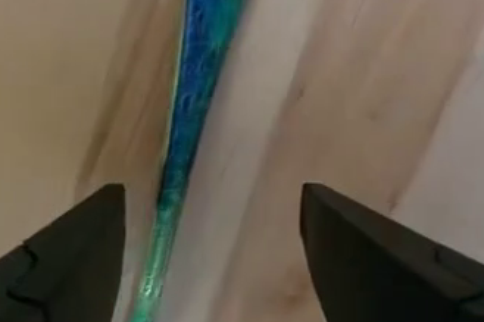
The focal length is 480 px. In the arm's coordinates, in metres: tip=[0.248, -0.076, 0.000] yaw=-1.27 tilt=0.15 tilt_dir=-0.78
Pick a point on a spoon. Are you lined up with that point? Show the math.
Spoon: pixel (205, 71)
Where the gripper would land: (206, 179)
Gap right in the image ≈ -0.001 m
Gap up in the image ≈ 0.028 m
Image right, in the arm's axes = (cos(yaw), sin(yaw)) = (cos(-1.27), sin(-1.27)) = (0.296, -0.955)
Image up, in the arm's axes = (-sin(yaw), cos(yaw)) = (0.955, 0.296)
Move = gap right * image right + gap up * image up = -0.001 * (0.296, -0.955) + 0.028 * (0.955, 0.296) = (0.026, 0.009) m
New position = tip + move = (0.248, -0.076) + (0.026, 0.009) = (0.274, -0.067) m
Length of the move = sqrt(0.026^2 + 0.009^2) = 0.028 m
Lined up (within 0.02 m)? 0.028 >= 0.02, so no
